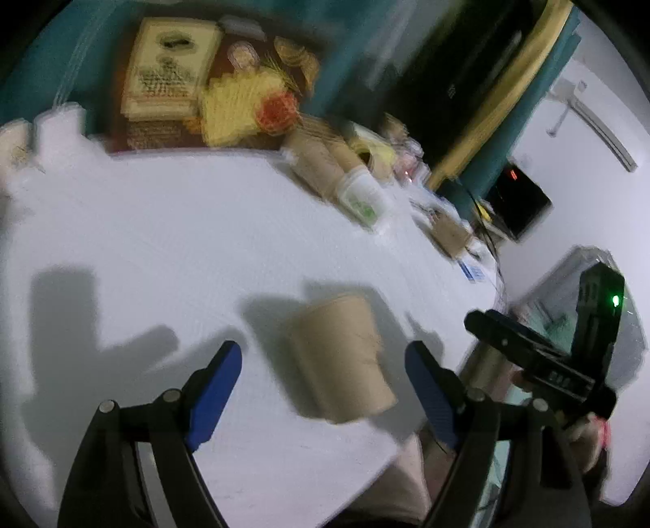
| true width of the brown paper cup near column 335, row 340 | 59 mm |
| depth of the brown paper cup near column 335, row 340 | 162 mm |
